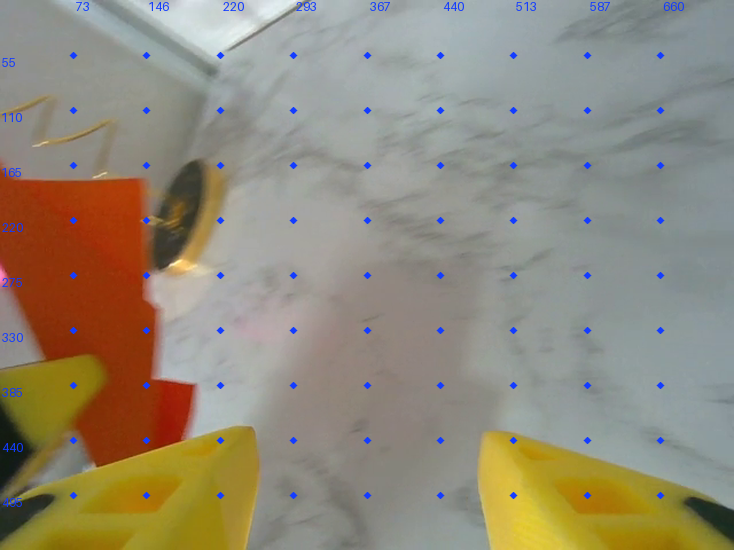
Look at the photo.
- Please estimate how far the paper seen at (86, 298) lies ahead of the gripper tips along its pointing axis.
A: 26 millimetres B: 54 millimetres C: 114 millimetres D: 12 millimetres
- C
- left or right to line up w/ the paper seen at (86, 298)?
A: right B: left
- B
